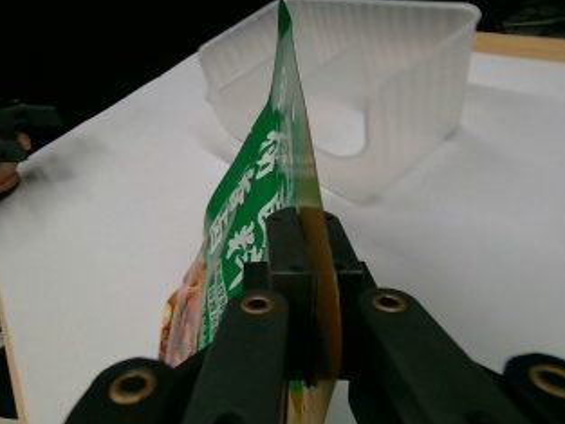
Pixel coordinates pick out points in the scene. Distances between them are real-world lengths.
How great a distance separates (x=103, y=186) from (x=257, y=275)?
1.346ft

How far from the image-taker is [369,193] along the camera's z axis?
30.3 centimetres

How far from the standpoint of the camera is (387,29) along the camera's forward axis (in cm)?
34.1

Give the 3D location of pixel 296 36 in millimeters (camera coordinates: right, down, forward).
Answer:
(15, -186, 416)

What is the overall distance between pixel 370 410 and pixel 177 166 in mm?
388

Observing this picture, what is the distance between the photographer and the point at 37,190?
48.0cm

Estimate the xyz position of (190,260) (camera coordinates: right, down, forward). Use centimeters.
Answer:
(-7.6, 4.0, 31.9)

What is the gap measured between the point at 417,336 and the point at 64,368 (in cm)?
29.8

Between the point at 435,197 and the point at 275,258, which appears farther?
the point at 435,197

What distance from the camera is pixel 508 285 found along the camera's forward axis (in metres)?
0.23

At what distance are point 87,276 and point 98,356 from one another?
0.291ft

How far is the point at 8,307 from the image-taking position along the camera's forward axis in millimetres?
344

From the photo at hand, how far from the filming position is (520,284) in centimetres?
22.9

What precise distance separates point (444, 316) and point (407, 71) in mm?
149

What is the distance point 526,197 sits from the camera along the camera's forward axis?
268 mm

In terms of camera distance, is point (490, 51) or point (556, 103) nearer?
point (556, 103)

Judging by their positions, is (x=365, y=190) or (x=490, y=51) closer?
(x=365, y=190)

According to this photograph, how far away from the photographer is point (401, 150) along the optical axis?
292 millimetres

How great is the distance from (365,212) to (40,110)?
0.41 metres

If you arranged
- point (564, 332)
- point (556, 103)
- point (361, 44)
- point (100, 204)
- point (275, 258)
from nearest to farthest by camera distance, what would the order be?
1. point (275, 258)
2. point (564, 332)
3. point (556, 103)
4. point (361, 44)
5. point (100, 204)

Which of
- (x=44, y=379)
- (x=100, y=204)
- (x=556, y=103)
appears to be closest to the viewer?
(x=44, y=379)

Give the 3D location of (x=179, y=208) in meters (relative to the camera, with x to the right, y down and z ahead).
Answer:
(-0.099, -0.004, 0.373)

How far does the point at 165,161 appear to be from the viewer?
441mm
